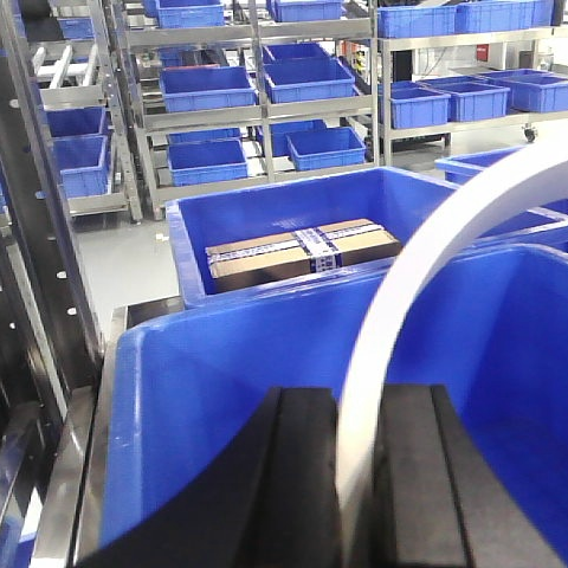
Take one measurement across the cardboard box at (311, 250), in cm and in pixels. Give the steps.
True size ≈ 24.3 cm
Opposite edges: (211, 270), (392, 235)
Size in the image = √((392 − 211)² + (270 − 235)²) = 184 px
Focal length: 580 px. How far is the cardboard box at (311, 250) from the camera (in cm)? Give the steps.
Depth = focal length × true size / size in the image = 580 × 24.3 / 184 = 76.6 cm
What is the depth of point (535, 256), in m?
0.447
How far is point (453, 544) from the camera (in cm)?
7.1
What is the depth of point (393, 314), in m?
0.110
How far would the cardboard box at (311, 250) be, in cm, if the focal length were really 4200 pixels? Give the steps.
Depth = focal length × true size / size in the image = 4200 × 24.3 / 184 = 554.7 cm
